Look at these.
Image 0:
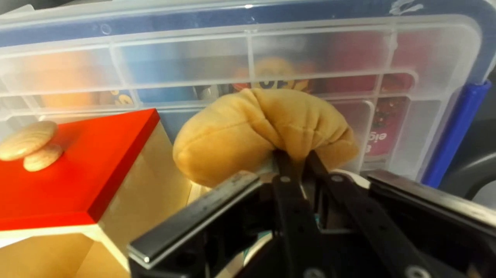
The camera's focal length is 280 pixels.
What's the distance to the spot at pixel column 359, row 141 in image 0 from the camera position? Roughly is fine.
Around 0.22 m
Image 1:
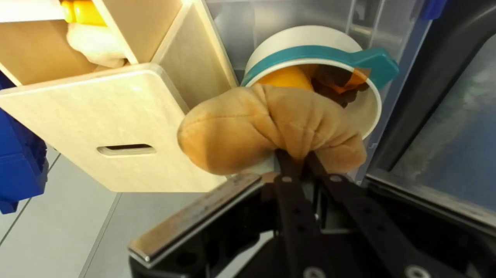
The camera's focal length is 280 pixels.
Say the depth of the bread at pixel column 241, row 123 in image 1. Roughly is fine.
Around 0.16 m
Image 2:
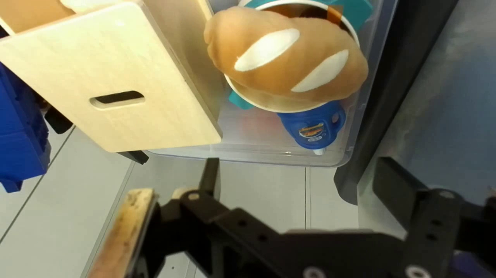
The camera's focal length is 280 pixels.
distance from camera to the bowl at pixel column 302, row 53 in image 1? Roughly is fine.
Around 0.22 m
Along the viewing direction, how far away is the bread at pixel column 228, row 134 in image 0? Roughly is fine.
Around 0.15 m
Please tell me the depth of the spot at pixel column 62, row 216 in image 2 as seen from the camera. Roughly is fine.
Around 1.06 m
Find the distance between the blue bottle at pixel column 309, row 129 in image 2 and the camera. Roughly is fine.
Around 0.35 m
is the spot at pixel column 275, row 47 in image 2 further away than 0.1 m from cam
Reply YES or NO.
YES
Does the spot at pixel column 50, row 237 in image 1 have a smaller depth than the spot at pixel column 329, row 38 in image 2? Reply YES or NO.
NO
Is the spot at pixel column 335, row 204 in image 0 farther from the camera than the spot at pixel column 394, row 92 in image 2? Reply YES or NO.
NO
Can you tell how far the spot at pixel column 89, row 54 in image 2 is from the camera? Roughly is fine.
Around 0.22 m
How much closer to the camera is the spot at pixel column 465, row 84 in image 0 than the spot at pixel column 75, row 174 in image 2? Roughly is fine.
0.94 m
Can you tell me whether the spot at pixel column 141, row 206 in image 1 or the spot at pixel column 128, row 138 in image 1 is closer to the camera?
The spot at pixel column 128, row 138 in image 1
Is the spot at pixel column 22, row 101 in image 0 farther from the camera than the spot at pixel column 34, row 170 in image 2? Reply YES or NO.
NO
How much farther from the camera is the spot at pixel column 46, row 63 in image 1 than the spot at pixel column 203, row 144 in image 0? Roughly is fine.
0.08 m
